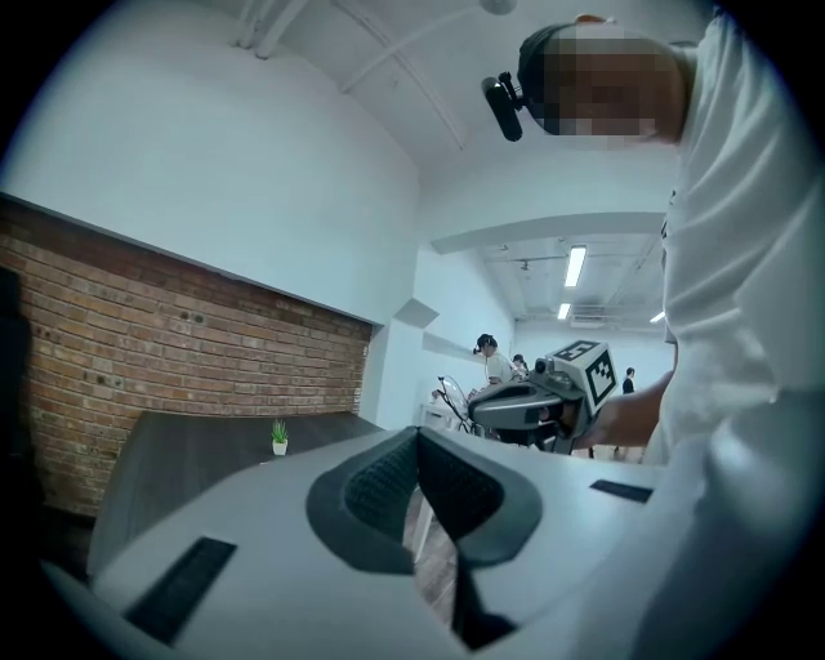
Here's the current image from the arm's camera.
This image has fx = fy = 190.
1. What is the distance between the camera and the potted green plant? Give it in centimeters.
The camera is 60.0 cm from the potted green plant.
